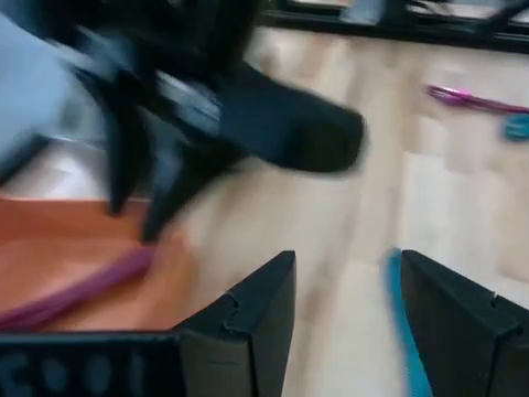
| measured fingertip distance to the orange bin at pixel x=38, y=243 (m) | 0.337 |
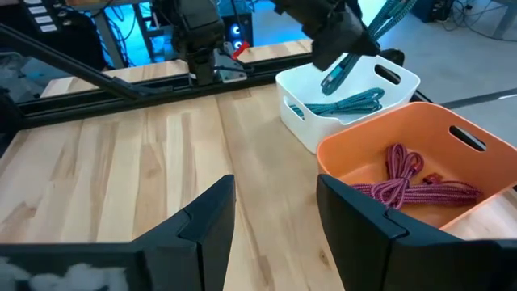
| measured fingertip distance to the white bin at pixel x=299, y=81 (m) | 0.369 |
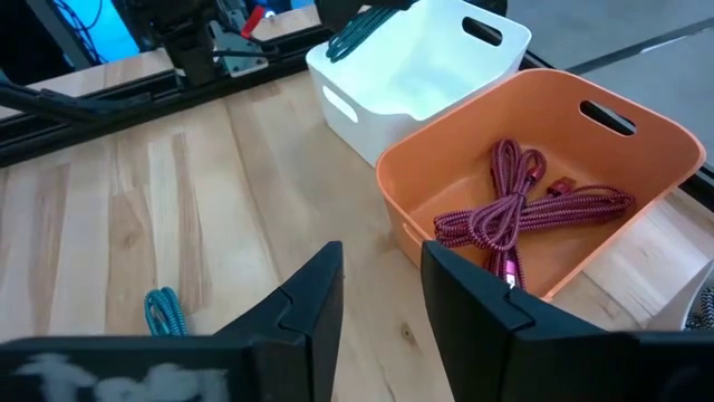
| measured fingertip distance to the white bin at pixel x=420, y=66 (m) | 0.395 |
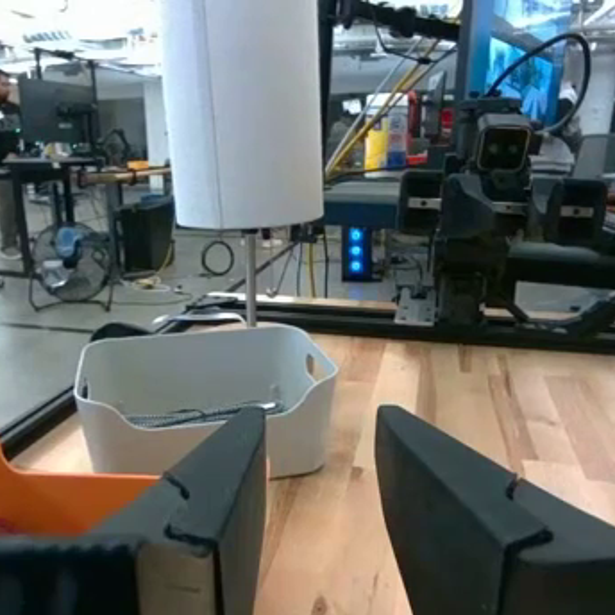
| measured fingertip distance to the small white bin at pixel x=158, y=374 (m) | 0.426 |
